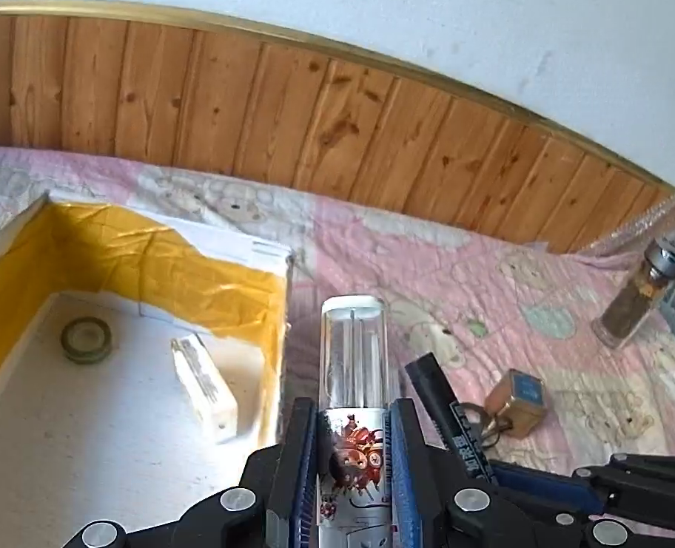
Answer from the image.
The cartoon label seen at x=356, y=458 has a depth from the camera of 0.11 m.
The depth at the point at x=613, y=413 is 0.50 m.
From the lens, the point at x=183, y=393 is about 0.35 m away.
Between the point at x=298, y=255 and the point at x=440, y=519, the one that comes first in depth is the point at x=440, y=519.
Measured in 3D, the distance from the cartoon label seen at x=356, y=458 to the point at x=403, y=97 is 0.57 m.
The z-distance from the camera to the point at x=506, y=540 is 0.06 m.
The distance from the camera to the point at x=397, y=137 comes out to 0.63 m.
